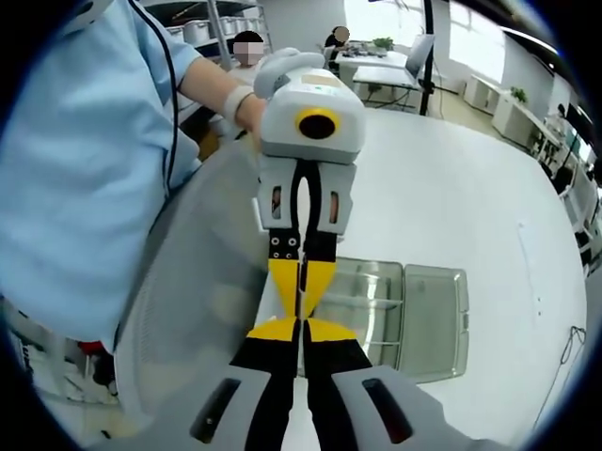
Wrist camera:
point [404, 146] distance from lens: 0.451 meters.
depth of point [454, 180]: 0.364 meters.
camera range to point [431, 288]: 0.229 meters.
measured depth of point [171, 147]: 0.175 meters.
distance camera to point [458, 218]: 0.310 meters.
